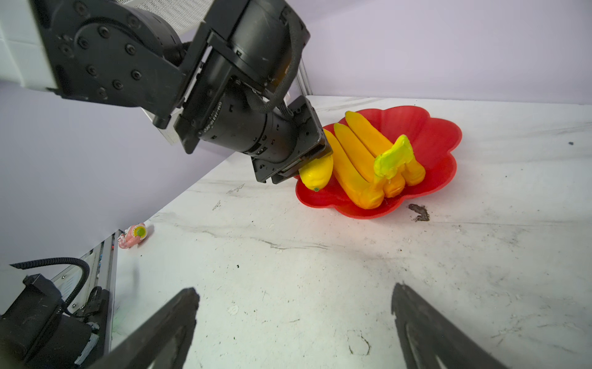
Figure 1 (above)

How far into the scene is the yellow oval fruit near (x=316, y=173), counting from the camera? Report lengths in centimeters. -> 27.7
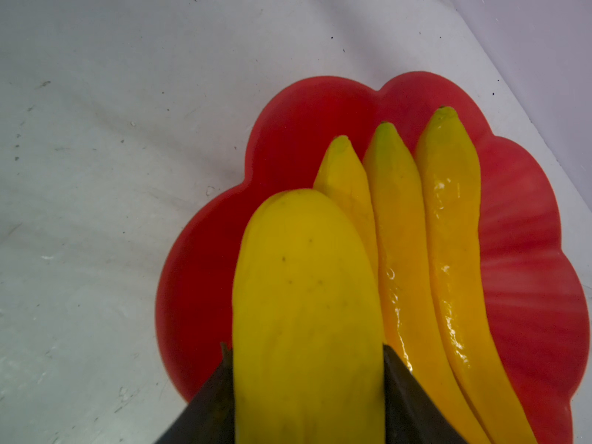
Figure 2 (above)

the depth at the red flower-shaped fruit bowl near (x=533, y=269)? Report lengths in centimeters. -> 16.5
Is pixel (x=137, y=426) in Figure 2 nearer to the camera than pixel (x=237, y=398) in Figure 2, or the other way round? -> pixel (x=237, y=398) in Figure 2
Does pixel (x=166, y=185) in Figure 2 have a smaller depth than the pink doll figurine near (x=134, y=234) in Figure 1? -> yes
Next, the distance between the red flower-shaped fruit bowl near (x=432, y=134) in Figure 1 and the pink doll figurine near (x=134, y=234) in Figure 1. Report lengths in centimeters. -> 61.7
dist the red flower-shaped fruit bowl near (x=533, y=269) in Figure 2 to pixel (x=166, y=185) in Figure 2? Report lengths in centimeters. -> 24.8
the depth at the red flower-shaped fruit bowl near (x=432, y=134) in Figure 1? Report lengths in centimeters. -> 31.6
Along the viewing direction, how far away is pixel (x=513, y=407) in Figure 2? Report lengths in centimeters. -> 13.0
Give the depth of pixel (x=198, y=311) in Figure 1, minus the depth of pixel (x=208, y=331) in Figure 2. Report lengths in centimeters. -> 19.4
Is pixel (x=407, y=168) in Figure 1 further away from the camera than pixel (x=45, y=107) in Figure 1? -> no
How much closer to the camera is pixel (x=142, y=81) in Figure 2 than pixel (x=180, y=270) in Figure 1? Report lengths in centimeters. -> 22.0
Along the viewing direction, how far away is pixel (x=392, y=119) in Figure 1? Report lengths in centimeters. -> 38.3
